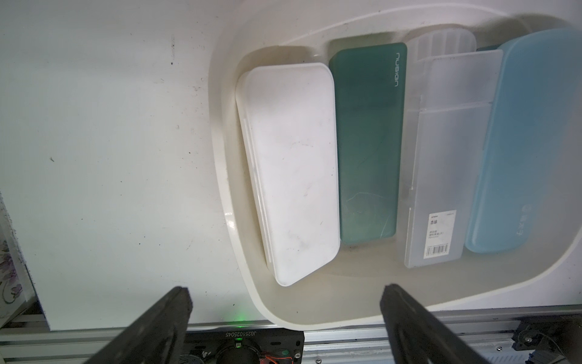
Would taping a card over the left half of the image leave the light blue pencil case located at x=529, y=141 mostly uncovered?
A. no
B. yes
B.

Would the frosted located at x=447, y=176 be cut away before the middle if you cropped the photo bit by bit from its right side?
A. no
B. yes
B.

